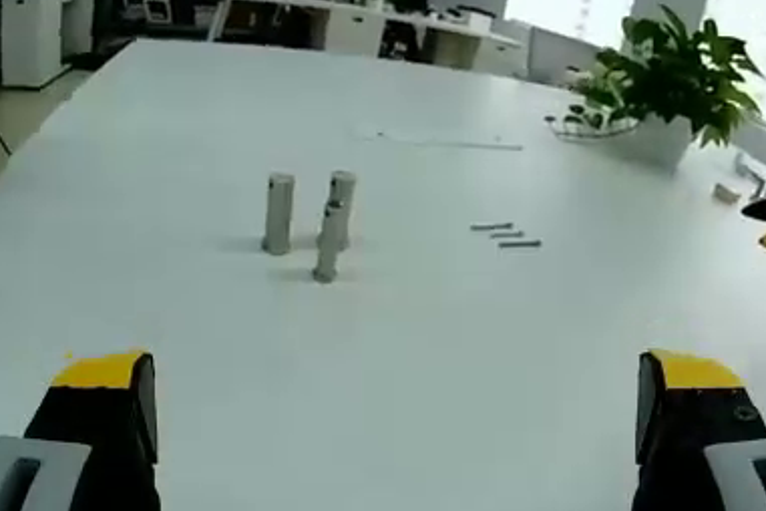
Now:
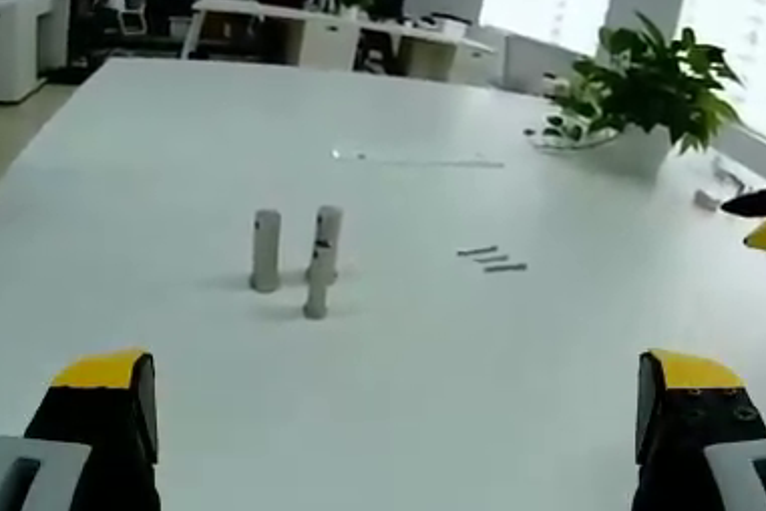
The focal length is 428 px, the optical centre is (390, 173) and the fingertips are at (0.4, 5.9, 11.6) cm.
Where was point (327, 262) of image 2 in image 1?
[338, 226]
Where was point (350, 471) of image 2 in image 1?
[351, 433]
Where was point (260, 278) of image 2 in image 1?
[272, 241]
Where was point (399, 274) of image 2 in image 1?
[411, 245]
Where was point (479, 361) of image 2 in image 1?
[488, 332]
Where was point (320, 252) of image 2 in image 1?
[331, 212]
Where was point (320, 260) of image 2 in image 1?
[331, 221]
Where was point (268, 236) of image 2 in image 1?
[281, 200]
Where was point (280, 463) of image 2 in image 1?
[280, 421]
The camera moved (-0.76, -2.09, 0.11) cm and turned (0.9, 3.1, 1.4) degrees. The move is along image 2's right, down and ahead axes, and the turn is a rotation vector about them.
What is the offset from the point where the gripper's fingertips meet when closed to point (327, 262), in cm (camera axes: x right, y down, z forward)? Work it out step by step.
In image 1: (338, 226)
Lens distortion: too large to triangulate
Estimated depth ≈ 28.8 cm
Right of the camera ≈ -4.4 cm
Down from the camera ≈ 6.1 cm
From the fingertips = (right, down, depth) - fingertips = (-4.4, 6.1, 28.8) - (0.4, 5.9, 11.6) = (-4.8, 0.2, 17.2) cm
Between the fingers? no
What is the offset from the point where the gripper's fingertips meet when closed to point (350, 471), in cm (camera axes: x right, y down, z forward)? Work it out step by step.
In image 1: (351, 433)
Lens distortion: too large to triangulate
Estimated depth ≈ 19.5 cm
Right of the camera ≈ -2.2 cm
Down from the camera ≈ 16.6 cm
From the fingertips = (right, down, depth) - fingertips = (-2.2, 16.6, 19.5) - (0.4, 5.9, 11.6) = (-2.6, 10.7, 7.9) cm
Between the fingers? no
